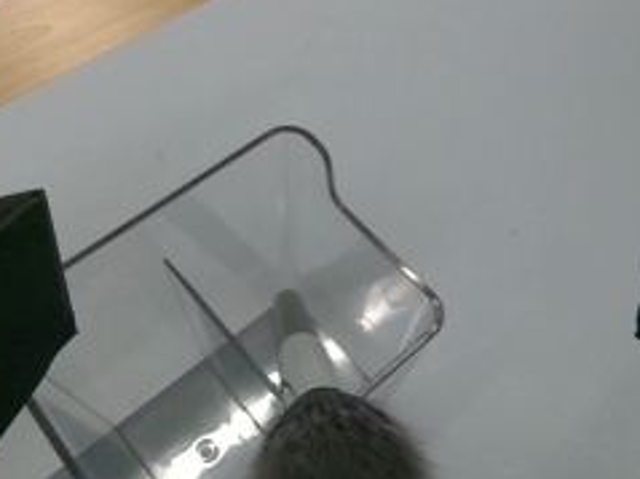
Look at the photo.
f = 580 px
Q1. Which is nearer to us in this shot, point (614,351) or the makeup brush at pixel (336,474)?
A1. the makeup brush at pixel (336,474)

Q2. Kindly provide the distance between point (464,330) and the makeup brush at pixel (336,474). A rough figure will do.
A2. 160 mm

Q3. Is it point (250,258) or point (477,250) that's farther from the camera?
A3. point (477,250)

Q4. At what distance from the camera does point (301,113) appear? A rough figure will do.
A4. 278 mm

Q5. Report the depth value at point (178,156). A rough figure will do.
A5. 265 mm

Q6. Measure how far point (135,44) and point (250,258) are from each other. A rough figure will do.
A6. 174 mm

